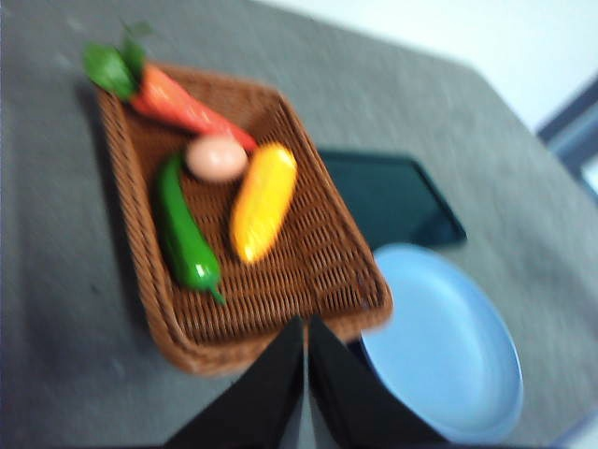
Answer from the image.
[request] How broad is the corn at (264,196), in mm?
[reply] ~45 mm
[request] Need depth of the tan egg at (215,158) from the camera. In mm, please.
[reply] ~385 mm
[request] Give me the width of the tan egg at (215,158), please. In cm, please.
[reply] ~5.6 cm
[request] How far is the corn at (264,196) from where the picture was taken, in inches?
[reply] ~14.5 in
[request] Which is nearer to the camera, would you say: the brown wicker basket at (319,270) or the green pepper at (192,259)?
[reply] the green pepper
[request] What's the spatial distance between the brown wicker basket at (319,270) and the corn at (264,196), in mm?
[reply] ~86 mm
